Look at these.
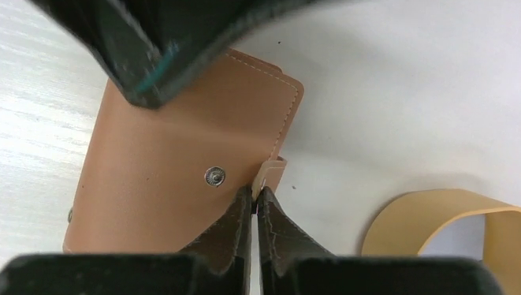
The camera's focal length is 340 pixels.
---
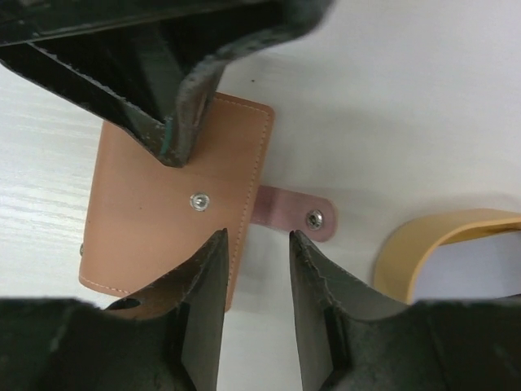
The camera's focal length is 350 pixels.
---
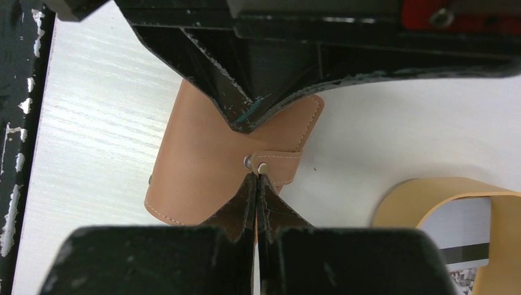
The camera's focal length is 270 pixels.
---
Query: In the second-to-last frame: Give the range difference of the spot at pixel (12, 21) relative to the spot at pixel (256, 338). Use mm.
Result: Depth difference is -118 millimeters.
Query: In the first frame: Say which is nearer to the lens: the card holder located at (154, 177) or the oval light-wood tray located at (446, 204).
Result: The card holder is closer to the camera.
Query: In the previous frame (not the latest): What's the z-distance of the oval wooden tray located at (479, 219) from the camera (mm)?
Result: Estimated at 164 millimeters.
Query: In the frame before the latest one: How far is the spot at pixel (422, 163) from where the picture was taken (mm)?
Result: Somewhere near 197 millimeters.
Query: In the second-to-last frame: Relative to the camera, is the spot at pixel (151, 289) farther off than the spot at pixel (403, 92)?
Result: No.
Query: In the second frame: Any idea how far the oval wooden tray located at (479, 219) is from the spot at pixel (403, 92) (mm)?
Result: Around 77 millimeters, point to point.
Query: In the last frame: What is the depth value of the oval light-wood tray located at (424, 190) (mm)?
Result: 169 millimeters from the camera.
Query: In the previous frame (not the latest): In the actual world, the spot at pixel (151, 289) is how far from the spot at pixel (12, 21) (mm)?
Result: roughly 69 millimeters
